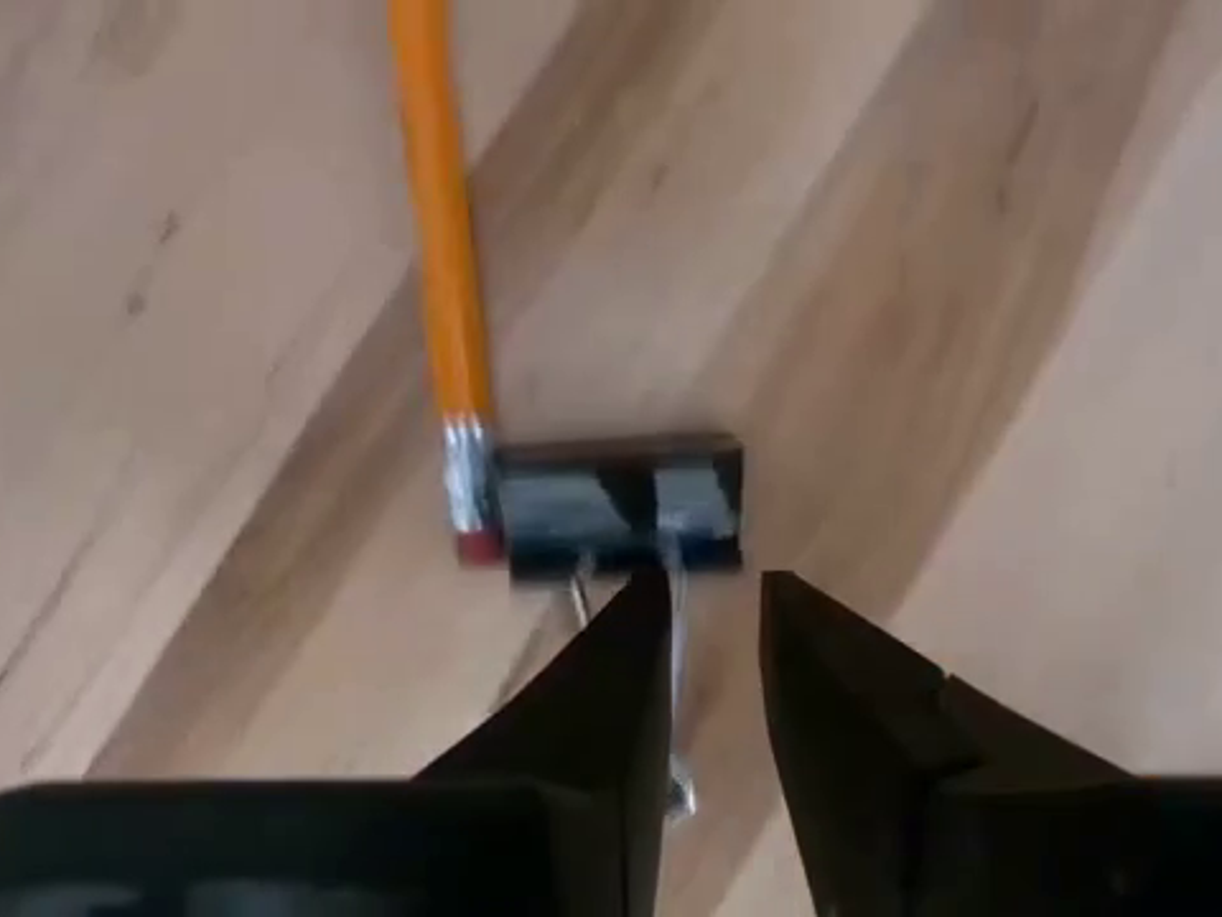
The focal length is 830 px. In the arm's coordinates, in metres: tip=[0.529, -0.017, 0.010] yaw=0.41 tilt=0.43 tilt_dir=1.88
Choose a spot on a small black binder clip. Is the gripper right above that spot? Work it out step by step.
Small black binder clip: pixel (619, 510)
Spot straight below the gripper: (718, 594)
Gap right in the picture: about -0.014 m
Gap up in the picture: about 0.011 m
Picture right, in the arm's axes = (cos(yaw), sin(yaw)) = (cos(0.41), sin(0.41)) = (0.917, 0.399)
Picture up, in the arm's axes = (-sin(yaw), cos(yaw)) = (-0.399, 0.917)
Move = gap right * picture right + gap up * picture up = -0.014 * (0.917, 0.399) + 0.011 * (-0.399, 0.917) = (-0.017, 0.005) m
Goal = tip + move = (0.529, -0.017) + (-0.017, 0.005) = (0.512, -0.012) m
Length of the move = sqrt((-0.017)^2 + 0.005^2) = 0.018 m
Lined up (within 0.02 m)? 0.018 < 0.02, so yes
